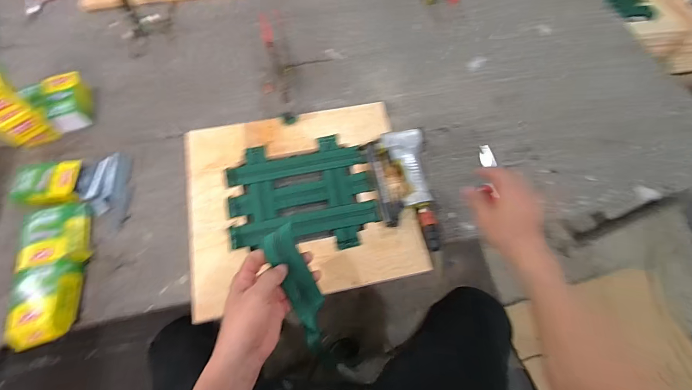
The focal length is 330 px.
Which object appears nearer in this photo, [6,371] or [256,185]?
[256,185]

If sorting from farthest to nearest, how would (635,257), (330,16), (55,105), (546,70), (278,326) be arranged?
(635,257) > (330,16) > (546,70) > (55,105) > (278,326)

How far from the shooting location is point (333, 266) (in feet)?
1.925

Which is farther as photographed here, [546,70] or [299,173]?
[546,70]

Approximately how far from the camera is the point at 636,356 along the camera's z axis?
3.551 feet

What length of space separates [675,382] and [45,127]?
1.834 meters

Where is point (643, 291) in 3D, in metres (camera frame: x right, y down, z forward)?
(0.963, 0.312, 1.057)

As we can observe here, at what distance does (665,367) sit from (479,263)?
2.148ft

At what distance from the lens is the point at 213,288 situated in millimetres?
568

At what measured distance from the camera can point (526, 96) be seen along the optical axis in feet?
2.485

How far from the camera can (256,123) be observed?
2.389 ft

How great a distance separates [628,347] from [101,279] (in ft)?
5.024

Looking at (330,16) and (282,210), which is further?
(330,16)

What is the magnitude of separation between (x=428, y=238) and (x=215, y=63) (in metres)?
0.670

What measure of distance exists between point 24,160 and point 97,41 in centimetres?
33.8

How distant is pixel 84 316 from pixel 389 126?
0.677 meters

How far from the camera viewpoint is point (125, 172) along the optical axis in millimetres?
669

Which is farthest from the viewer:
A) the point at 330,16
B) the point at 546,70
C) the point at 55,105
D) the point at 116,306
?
the point at 330,16

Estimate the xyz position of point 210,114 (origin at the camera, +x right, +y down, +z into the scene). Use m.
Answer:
(-0.320, -0.189, 0.769)

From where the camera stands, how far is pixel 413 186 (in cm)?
64.2

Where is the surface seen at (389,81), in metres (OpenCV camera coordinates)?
(0.107, -0.278, 0.800)

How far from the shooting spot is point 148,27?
2.868ft

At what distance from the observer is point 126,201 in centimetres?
64.1
